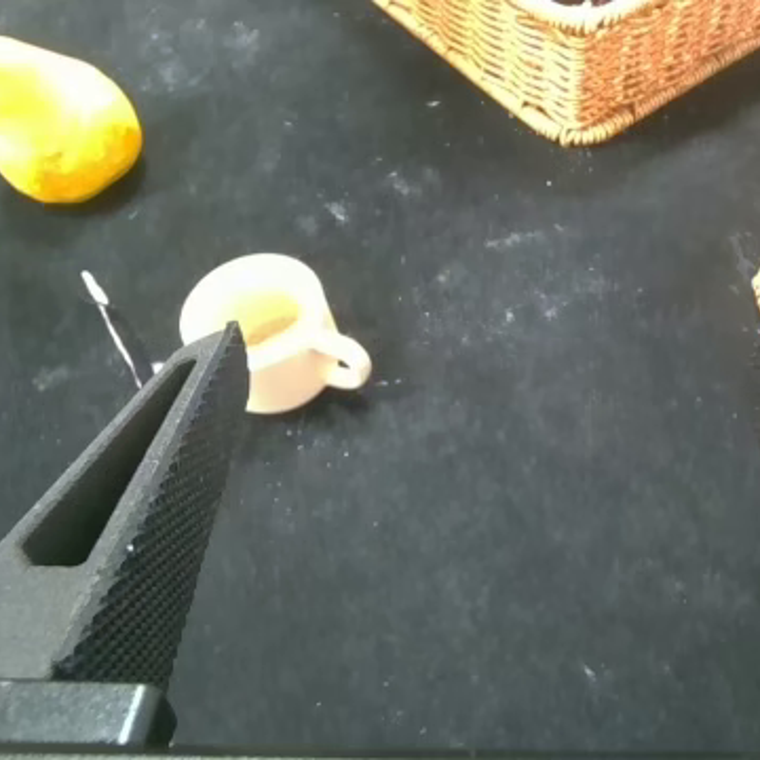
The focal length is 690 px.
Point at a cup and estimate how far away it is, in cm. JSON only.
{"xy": [260, 292], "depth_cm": 27.2}
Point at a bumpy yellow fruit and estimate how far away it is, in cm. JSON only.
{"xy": [53, 112], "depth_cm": 32.5}
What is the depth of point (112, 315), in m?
0.318
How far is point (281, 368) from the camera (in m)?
0.258
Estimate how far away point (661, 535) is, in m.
0.237
